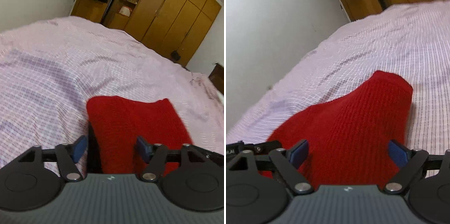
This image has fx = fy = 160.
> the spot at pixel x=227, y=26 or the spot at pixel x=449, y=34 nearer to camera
The spot at pixel x=449, y=34 is closer.
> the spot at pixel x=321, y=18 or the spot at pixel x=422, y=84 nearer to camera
The spot at pixel x=422, y=84 is closer.
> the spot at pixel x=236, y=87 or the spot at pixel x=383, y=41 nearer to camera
The spot at pixel x=383, y=41 is closer.
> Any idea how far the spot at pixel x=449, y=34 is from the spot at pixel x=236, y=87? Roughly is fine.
About 76 inches, straight-line.
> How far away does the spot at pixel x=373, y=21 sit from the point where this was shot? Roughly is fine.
38 inches.
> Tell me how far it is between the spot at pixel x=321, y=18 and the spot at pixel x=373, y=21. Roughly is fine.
Somewhere around 80 inches.
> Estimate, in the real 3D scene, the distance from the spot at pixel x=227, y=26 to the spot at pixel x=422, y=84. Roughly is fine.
roughly 79 inches
